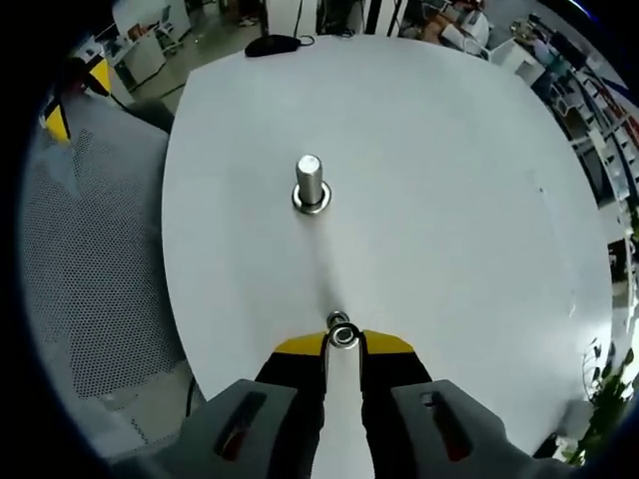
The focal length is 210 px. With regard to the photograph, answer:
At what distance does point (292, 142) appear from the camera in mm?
222

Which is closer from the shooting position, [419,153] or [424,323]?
[424,323]

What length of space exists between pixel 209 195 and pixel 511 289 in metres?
0.39

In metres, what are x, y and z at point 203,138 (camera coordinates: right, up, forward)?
(-0.177, 0.138, 0.220)

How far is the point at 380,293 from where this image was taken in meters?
0.19

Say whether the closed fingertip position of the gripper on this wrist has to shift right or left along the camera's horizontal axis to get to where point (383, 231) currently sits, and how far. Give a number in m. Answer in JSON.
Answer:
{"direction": "right", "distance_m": 0.037}

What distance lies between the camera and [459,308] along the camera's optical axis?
0.19 meters

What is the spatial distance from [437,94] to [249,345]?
1.480 ft

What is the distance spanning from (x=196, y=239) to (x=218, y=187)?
0.06 metres

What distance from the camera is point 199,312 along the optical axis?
0.17 m

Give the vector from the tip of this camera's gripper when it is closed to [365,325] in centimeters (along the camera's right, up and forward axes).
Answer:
(1.7, -2.2, 5.3)

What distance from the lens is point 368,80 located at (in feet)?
0.86

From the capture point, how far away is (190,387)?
0.506ft

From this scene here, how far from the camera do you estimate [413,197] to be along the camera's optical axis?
0.21 metres

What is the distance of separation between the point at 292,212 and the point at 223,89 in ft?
0.88

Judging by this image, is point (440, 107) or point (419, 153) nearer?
point (419, 153)

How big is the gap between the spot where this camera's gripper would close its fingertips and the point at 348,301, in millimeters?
57

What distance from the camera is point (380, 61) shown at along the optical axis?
0.28m

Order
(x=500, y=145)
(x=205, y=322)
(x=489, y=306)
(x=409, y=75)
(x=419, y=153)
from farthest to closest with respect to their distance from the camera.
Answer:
(x=409, y=75) → (x=500, y=145) → (x=419, y=153) → (x=489, y=306) → (x=205, y=322)

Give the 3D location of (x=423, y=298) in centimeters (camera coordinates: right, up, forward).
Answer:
(8.7, -5.7, 18.9)

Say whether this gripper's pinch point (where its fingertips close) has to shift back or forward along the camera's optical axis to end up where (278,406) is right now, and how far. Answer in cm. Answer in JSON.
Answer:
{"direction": "back", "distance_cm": 8.0}

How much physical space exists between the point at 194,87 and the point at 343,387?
517 mm

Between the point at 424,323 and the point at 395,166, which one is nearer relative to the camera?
the point at 424,323

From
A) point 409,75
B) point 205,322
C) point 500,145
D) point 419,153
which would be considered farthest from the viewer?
point 409,75

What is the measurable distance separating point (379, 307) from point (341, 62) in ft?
1.27

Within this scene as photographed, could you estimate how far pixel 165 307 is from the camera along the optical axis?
0.589 feet

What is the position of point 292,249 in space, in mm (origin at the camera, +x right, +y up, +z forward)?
(-39, -8, 193)
